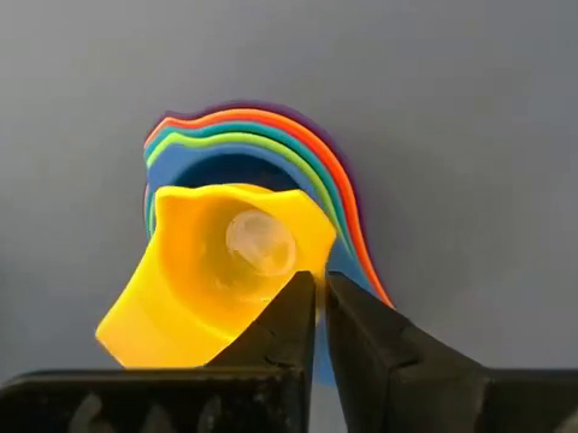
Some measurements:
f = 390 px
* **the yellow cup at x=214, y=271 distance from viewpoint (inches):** 5.2
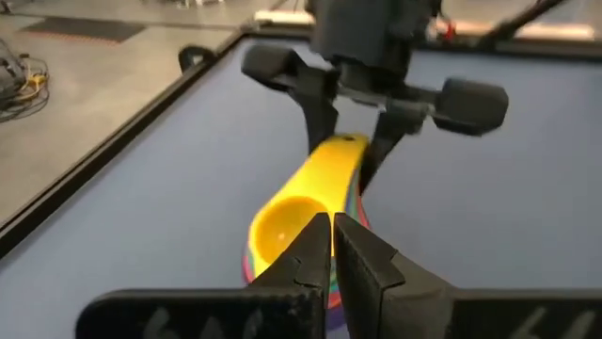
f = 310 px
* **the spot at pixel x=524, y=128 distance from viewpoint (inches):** 16.4
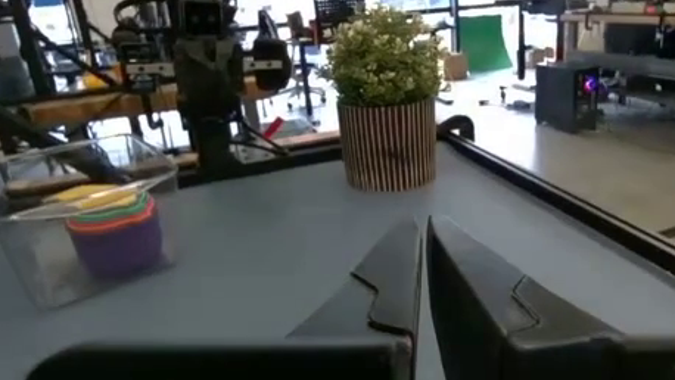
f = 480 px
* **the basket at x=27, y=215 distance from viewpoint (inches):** 15.9
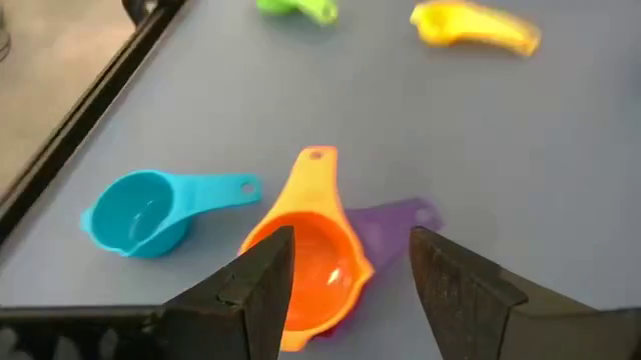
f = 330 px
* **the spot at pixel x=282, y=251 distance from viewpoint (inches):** 3.4
